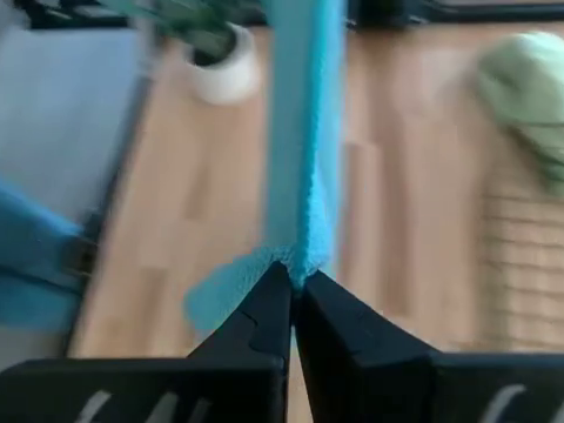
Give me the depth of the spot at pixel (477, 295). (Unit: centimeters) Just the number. 45.1
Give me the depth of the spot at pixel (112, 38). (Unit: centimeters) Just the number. 184.3
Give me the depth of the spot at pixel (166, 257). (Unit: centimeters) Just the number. 49.2
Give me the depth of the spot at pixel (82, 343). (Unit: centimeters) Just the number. 45.8
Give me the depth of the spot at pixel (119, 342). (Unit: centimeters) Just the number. 45.5
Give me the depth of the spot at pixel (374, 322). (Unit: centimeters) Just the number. 7.0
